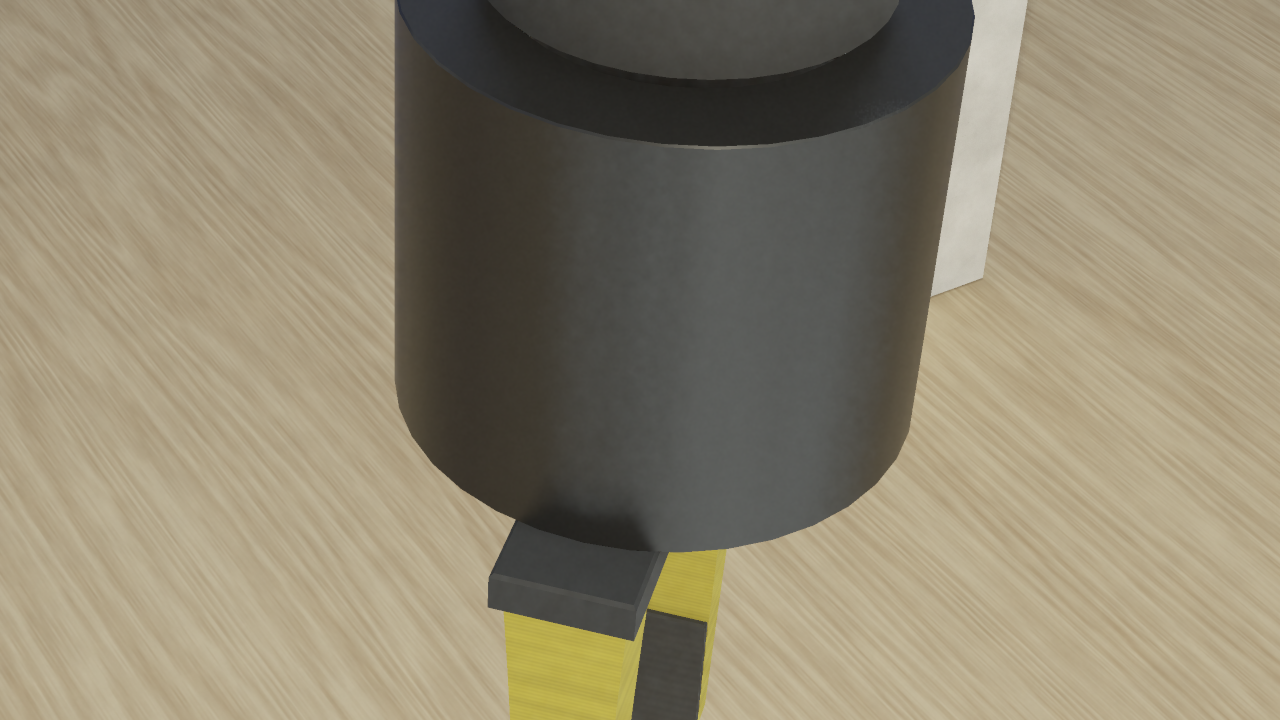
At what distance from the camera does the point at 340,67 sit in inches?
96.30

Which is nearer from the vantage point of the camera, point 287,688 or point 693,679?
point 693,679

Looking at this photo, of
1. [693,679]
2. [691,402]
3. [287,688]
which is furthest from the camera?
[287,688]

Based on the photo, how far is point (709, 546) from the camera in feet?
1.049

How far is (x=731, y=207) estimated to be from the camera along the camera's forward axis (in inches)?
11.33

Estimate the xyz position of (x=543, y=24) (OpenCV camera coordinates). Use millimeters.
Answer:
(-11, -38, 291)

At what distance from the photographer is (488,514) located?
1.943 metres

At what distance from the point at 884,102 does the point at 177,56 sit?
2.220 m

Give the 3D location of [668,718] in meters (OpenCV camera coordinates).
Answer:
(0.005, 0.059, 0.424)

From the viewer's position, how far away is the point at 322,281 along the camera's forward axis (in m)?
2.169

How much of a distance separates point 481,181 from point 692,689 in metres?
0.146

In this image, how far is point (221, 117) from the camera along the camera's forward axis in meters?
2.365

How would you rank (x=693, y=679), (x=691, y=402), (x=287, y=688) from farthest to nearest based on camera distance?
1. (x=287, y=688)
2. (x=693, y=679)
3. (x=691, y=402)

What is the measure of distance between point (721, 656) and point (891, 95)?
1.559m

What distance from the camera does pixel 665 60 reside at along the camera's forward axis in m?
0.286

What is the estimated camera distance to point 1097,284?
7.298 ft

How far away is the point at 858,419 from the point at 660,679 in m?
0.112

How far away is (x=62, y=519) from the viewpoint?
1.913 metres

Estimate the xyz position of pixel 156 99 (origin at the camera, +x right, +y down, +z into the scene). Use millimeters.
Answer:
(-447, -241, 2384)

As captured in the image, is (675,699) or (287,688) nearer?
(675,699)

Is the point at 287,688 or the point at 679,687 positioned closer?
the point at 679,687

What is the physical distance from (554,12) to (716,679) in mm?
1550

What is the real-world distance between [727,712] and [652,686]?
1383 millimetres
